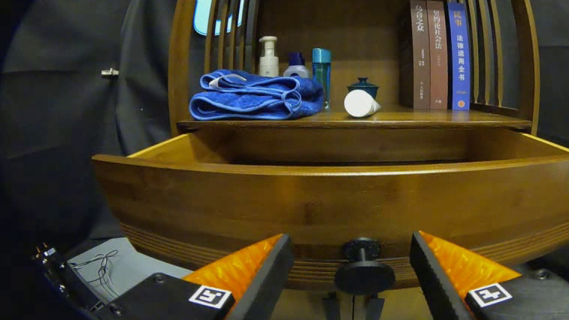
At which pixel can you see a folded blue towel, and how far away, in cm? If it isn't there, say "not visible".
(254, 96), 31.7 centimetres

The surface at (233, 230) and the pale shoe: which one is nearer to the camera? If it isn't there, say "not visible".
not visible

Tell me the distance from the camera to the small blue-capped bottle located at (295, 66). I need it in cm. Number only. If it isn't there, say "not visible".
49.8

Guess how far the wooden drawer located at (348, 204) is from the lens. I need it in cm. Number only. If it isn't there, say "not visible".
14.8

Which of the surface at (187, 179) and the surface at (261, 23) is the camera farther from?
surface at (261, 23)

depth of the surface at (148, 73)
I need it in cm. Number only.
102.5

